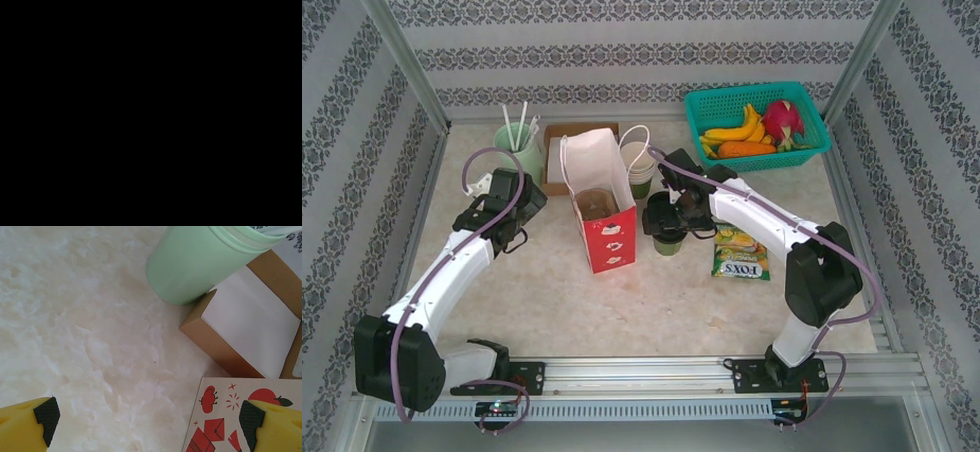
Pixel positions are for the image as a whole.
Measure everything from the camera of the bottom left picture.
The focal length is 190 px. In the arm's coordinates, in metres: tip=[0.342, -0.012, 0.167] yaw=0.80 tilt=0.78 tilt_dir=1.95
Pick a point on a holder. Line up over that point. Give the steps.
Holder: pixel (198, 264)
Where the gripper would land: (102, 393)
Error right in the image ≈ 0.081 m
Error up in the image ≈ 0.143 m
Image right, in the arm's axes = (cos(yaw), sin(yaw)) = (cos(0.80), sin(0.80)) = (0.697, 0.717)
Image up, in the arm's axes = (-sin(yaw), cos(yaw)) = (-0.717, 0.697)
Move = error right × image right + error up × image up = 0.081 × (0.697, 0.717) + 0.143 × (-0.717, 0.697) = (-0.046, 0.158) m
New position = tip + move = (0.342, -0.012) + (-0.046, 0.158) = (0.296, 0.146) m
Length of the move = √((-0.046)² + 0.158²) = 0.165 m
Lined up already (within 0.02 m)? 0.165 ≥ 0.02, so no
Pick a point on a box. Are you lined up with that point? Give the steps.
Box: pixel (250, 330)
Where the gripper would land: (102, 393)
Error right in the image ≈ 0.248 m
Error up in the image ≈ 0.108 m
Image right, in the arm's axes = (cos(yaw), sin(yaw)) = (cos(0.80), sin(0.80)) = (0.697, 0.717)
Image up, in the arm's axes = (-sin(yaw), cos(yaw)) = (-0.717, 0.697)
Move = error right × image right + error up × image up = 0.248 × (0.697, 0.717) + 0.108 × (-0.717, 0.697) = (0.095, 0.253) m
New position = tip + move = (0.342, -0.012) + (0.095, 0.253) = (0.437, 0.241) m
Length of the move = √(0.095² + 0.253²) = 0.270 m
Lined up (within 0.02 m)? 0.270 ≥ 0.02, so no
